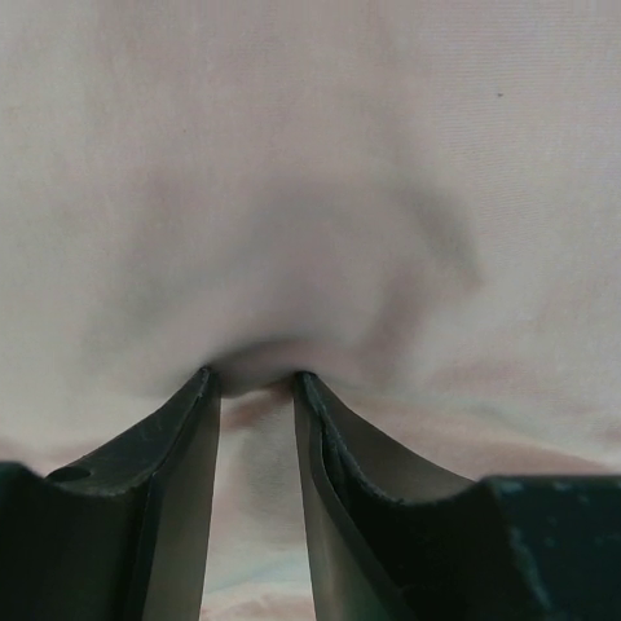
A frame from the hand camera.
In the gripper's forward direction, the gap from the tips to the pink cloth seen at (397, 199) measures 1.4 centimetres.
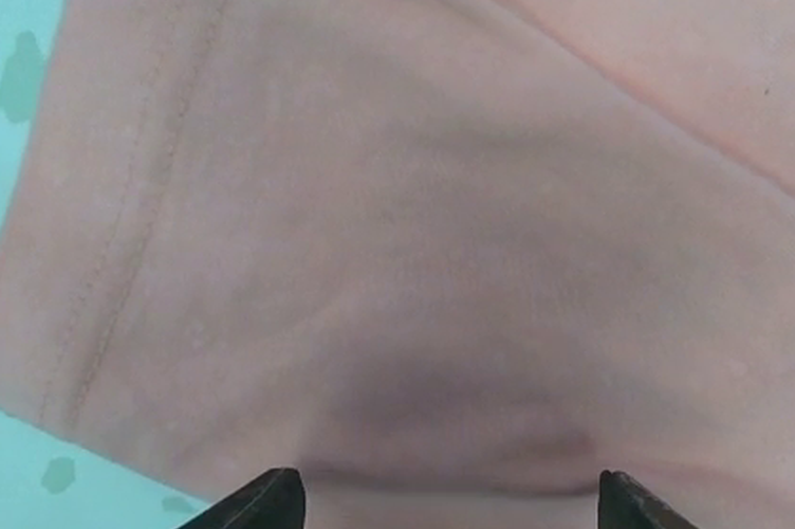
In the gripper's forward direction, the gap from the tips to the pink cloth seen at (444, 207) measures 3.9 centimetres.
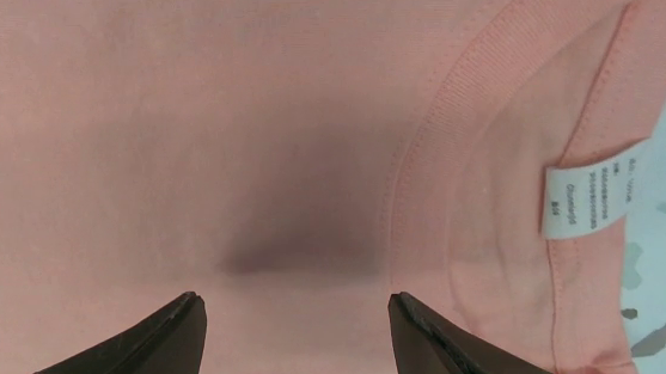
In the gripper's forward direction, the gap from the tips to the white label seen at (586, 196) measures 3.5 centimetres.
